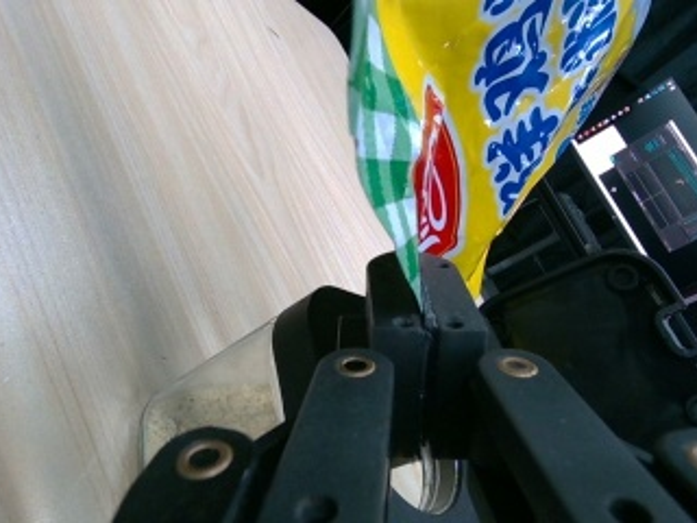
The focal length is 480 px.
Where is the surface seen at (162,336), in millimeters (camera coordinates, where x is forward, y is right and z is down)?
(187, -72, 29)

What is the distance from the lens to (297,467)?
0.170ft

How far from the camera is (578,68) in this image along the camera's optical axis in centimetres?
12.9

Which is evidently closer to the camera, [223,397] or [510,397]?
[510,397]

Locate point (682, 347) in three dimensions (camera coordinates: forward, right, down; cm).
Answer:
(15.2, 11.1, 2.9)

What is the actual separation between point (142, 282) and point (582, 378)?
6.72 inches

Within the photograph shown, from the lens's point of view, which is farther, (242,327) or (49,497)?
(242,327)

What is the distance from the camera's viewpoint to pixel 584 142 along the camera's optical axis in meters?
1.61

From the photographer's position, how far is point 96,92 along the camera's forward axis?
227 mm

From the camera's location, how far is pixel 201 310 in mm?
210

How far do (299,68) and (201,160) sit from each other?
256 mm

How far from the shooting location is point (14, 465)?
12.9 cm

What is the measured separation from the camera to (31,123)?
0.19m

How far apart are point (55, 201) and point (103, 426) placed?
0.09 meters

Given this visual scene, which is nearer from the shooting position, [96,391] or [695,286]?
[96,391]

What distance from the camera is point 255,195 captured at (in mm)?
293

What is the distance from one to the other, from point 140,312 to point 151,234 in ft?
0.13
